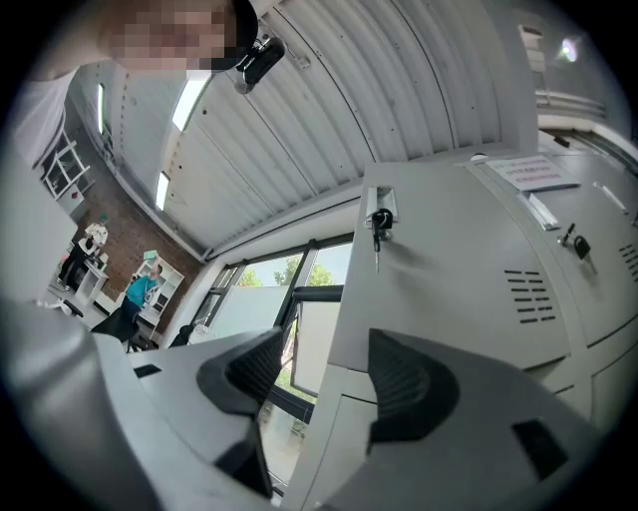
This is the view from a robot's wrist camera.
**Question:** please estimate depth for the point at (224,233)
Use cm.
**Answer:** About 270.7 cm

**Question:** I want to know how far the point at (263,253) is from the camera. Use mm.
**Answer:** About 2312 mm

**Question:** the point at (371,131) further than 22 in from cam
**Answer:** Yep

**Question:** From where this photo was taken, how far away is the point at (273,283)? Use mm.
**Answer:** About 1808 mm

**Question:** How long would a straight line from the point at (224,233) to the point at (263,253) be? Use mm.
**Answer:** About 1182 mm

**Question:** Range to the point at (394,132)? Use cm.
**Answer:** About 95.8 cm

